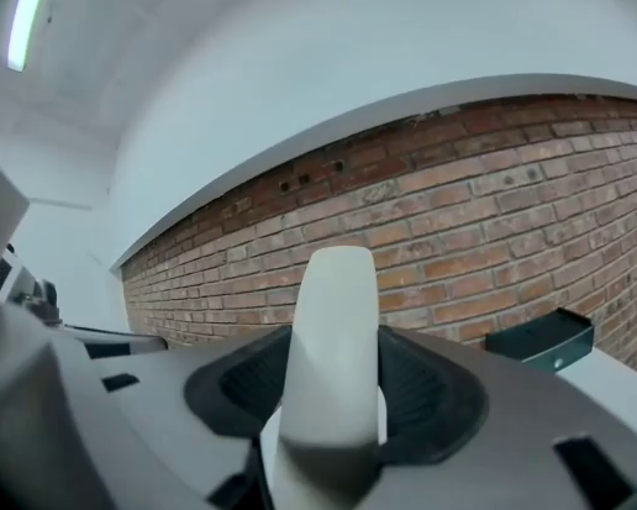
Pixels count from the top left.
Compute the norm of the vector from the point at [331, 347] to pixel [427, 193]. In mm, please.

A string stretched from the point at [331, 347] to pixel [427, 193] would measure 478 millimetres.

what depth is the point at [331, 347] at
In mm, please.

Along the camera's viewing axis, the point at [331, 347] is 94 millimetres out.

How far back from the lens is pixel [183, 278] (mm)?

Pixel [183, 278] sits 893 millimetres from the camera.

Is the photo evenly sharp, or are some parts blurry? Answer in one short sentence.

The brick wall is fairly sharp, but the nearby parts at the lower left are blurry.

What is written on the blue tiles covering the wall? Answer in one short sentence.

The wall has no blue tiles; it is reddish-brown brick with white above it.

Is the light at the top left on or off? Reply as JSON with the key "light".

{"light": "on"}

